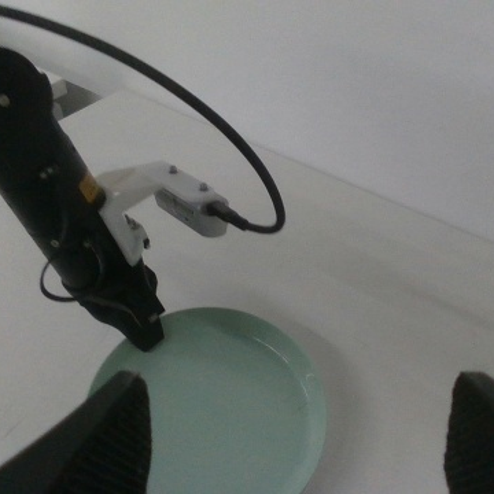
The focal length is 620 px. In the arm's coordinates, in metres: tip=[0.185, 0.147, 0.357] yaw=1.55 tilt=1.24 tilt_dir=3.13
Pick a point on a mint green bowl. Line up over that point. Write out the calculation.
Mint green bowl: pixel (229, 372)
Going straight down, the gripper lands: below the image
Offset right in the image ≈ -0.048 m
Offset up in the image ≈ 0.280 m
Image right, in the arm's axes = (cos(yaw), sin(yaw)) = (cos(1.55), sin(1.55)) = (0.021, 1.000)
Image up, in the arm's axes = (-sin(yaw), cos(yaw)) = (-1.000, 0.021)
Move = offset right × image right + offset up × image up = -0.048 × (0.021, 1.000) + 0.280 × (-1.000, 0.021) = (-0.281, -0.042) m
Goal = tip + move = (0.185, 0.147) + (-0.281, -0.042) = (-0.096, 0.105) m
Length of the move = √((-0.281)² + (-0.042)²) = 0.284 m
Lined up before the move (within 0.02 m)? 0.284 ≥ 0.02, so no
